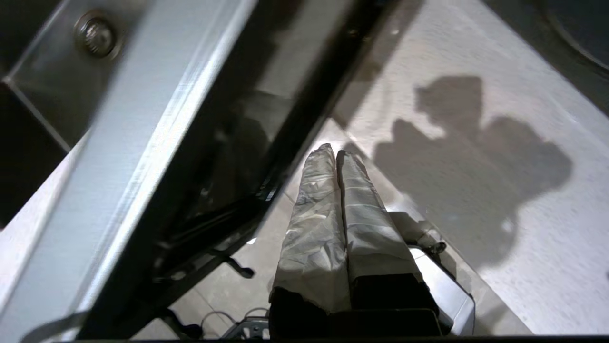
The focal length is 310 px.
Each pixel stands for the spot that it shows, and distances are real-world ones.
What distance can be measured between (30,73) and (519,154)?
0.915 m

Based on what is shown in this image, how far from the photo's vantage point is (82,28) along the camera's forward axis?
2.089 feet

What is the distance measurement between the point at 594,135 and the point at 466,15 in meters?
0.184

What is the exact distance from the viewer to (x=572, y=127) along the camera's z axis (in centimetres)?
32.3

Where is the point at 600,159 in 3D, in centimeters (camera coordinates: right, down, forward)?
(31.3, -1.6, 32.2)

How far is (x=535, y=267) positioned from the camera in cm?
34.5

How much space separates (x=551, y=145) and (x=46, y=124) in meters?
0.915

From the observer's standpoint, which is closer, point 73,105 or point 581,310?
point 581,310

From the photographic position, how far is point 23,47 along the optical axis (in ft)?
2.120

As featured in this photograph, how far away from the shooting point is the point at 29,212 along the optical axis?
460mm

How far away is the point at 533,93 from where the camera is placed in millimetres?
326

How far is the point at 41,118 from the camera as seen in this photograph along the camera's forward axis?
683mm

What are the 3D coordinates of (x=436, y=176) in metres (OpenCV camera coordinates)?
(0.151, 0.002, 0.352)

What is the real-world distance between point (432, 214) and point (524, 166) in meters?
0.110

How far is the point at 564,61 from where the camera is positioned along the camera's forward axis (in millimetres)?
310

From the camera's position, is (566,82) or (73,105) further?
(73,105)

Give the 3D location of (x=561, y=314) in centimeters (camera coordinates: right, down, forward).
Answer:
(29.1, 15.8, 34.5)

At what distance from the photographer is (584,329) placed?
1.116ft

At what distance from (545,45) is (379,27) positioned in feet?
0.548

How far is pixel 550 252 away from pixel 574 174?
8.9cm
